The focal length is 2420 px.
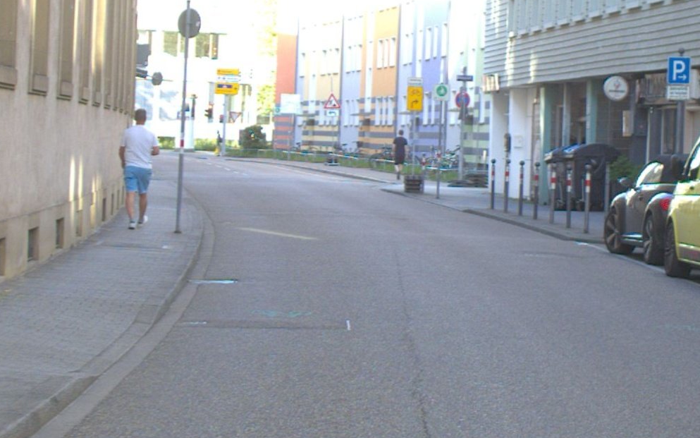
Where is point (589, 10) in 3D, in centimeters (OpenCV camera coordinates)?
(554, -480, 5598)

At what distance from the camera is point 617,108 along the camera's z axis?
179 feet

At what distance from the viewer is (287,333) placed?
18334 millimetres

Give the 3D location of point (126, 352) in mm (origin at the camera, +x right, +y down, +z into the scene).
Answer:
(-1534, 909, 16563)

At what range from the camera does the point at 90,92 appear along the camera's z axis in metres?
27.0

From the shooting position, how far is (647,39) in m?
50.0

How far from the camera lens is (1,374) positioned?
550 inches

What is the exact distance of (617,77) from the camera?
54423mm

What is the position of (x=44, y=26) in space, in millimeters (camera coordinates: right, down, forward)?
(-2830, -1772, 22255)

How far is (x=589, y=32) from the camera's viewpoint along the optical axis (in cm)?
5632

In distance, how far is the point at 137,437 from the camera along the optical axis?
39.9 ft

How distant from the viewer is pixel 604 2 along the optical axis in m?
55.0
